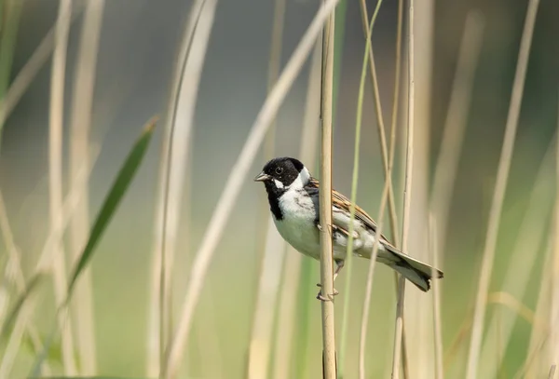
**Question:** open gripper how much for the small bird located at (306, 222) (cm)?
**Answer:** 4.5 centimeters.

**Question:** What's the real length of the small bird located at (306, 222), longest dimension (cm)?
**Answer:** 13.5 centimeters.

**Question:** What's the depth to the small bird located at (306, 222) (cm)?
**Answer:** 76.7 centimeters.

